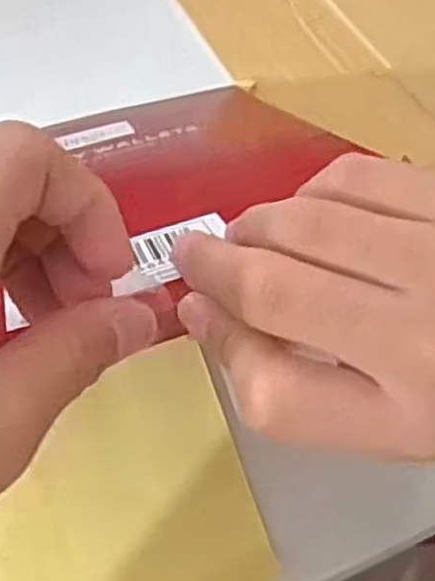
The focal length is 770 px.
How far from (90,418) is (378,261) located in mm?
157

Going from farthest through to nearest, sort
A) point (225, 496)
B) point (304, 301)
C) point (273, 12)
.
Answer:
point (273, 12) > point (225, 496) > point (304, 301)

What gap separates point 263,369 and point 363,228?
0.130 ft

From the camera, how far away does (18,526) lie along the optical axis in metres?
0.279

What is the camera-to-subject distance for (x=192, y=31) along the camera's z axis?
1.482 ft

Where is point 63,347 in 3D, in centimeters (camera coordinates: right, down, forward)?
(-3.1, 1.1, 15.7)

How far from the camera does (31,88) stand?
437 mm

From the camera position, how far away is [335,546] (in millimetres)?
277

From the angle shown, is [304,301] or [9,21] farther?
[9,21]

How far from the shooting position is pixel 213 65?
0.430 metres

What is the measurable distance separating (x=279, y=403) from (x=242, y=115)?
8.40 inches

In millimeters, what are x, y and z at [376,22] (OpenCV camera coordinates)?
(92, -154, 439)

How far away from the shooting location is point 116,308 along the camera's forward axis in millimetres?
174

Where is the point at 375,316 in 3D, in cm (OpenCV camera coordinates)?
(3.5, 0.6, 16.8)

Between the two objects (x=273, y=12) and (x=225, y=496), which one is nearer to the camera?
(x=225, y=496)

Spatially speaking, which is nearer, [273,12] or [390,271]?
[390,271]

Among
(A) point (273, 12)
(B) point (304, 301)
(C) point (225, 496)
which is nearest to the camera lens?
(B) point (304, 301)

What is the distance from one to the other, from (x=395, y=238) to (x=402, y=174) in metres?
0.018

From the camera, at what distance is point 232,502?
0.931 ft

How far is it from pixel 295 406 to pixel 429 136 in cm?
26.1

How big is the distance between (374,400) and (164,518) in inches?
5.50

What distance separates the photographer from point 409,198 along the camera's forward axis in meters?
0.178

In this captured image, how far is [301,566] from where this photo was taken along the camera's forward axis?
10.75 inches
